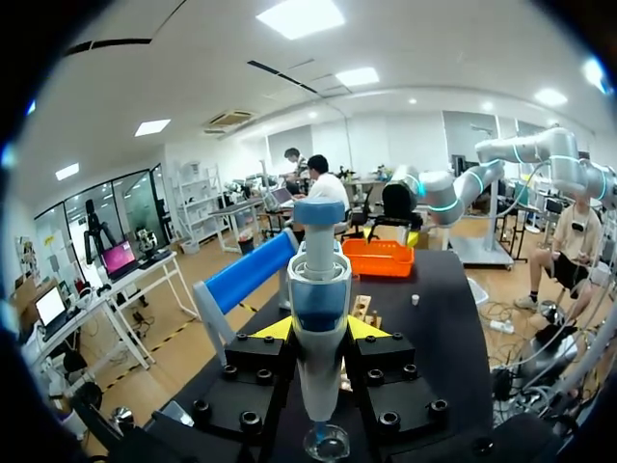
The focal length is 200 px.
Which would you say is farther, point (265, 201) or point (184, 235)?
point (184, 235)

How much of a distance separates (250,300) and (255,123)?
398.1 centimetres

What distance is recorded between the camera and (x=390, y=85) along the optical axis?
2.707 m

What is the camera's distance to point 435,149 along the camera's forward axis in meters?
4.187

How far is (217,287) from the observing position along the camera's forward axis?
1.070 ft

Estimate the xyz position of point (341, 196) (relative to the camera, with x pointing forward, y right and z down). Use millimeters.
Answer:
(2218, 259, -498)

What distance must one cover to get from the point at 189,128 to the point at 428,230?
187.76 inches

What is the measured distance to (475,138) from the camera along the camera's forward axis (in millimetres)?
3608

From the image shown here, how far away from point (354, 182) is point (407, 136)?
2.076 metres

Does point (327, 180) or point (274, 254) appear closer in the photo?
point (274, 254)

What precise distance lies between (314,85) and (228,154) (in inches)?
136.43

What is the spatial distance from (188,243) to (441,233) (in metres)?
4.834

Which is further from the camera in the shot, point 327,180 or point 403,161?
point 403,161

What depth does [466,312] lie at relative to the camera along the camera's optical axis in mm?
465

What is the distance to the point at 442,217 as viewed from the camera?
21.34 inches

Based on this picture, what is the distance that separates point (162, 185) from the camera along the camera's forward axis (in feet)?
13.485

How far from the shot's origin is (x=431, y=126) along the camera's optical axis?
398.5 cm

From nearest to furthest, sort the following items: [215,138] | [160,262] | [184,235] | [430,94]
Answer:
[160,262] < [430,94] < [184,235] < [215,138]

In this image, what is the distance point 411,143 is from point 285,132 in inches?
147.73

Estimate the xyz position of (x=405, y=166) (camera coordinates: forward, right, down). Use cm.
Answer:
(61.2, 29.2, -25.2)

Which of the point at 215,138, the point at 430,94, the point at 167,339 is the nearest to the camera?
the point at 167,339

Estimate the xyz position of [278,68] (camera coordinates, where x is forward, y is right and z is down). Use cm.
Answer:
(191.3, -52.1, -223.5)

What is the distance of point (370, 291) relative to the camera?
664 mm
